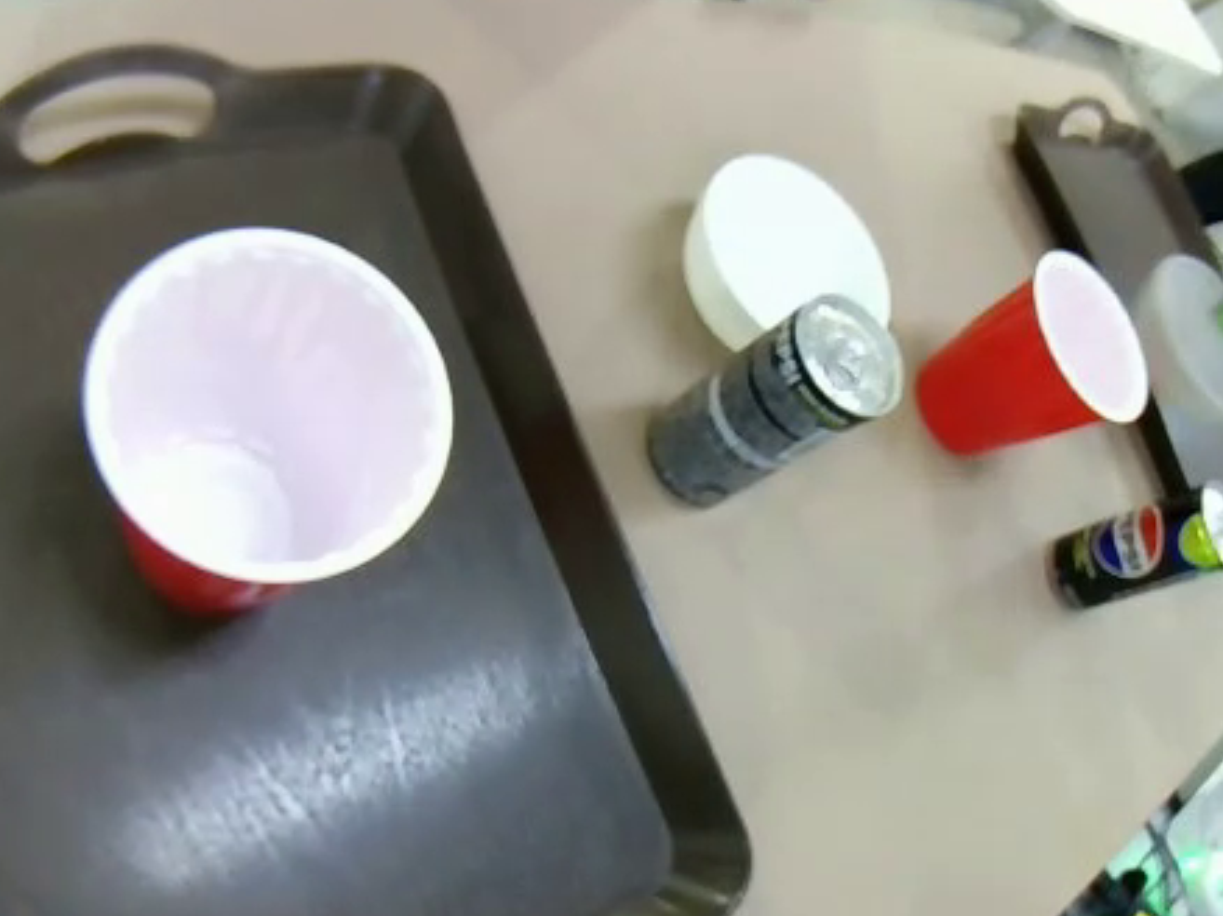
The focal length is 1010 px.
i wonder if the can near (819,375) is wider than 3 cm
Reply YES or NO.
Answer:
YES.
How far is the can near (819,375) located from the white bowl near (777,241)?
Answer:
13.4 cm.
Which one is farther, camera-wise: the can near (819,375) or the tray near (224,861)?
Answer:
The can.
What distance is the white bowl near (777,241) from the camera at?
Answer:
46.1 cm.
